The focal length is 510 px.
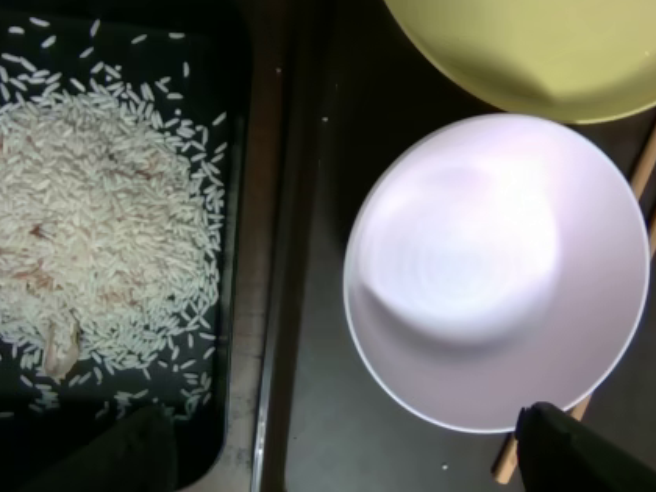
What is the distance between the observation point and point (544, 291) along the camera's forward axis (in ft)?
0.764

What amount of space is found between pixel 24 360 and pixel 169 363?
59 millimetres

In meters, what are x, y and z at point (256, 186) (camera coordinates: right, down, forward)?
(-0.030, -0.025, 0.218)

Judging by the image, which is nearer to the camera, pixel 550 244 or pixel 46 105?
pixel 46 105

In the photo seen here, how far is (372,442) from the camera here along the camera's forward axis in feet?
0.777

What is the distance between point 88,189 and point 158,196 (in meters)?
0.027

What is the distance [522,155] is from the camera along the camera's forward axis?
207 millimetres

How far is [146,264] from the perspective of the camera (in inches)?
8.43

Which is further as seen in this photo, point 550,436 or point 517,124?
point 517,124

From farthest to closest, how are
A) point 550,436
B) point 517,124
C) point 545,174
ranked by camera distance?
point 545,174 > point 517,124 > point 550,436

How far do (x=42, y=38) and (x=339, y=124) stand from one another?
0.400 ft

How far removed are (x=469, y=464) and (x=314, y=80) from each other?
19.4cm

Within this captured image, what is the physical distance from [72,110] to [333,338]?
0.143m

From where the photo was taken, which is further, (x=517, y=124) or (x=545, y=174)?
(x=545, y=174)

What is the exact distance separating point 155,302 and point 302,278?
6.3cm

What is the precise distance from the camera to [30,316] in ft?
0.693

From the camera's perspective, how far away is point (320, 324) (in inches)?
8.96

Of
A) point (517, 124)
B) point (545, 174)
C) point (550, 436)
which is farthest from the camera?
point (545, 174)

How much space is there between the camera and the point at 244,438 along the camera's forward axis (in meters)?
0.231

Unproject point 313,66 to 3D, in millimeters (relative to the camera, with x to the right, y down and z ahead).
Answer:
(-6, -76, 215)

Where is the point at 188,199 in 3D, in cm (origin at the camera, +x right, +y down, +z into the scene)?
(-5.8, -2.0, 21.4)

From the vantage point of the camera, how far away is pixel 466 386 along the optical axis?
220 millimetres

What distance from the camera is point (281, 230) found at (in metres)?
0.221
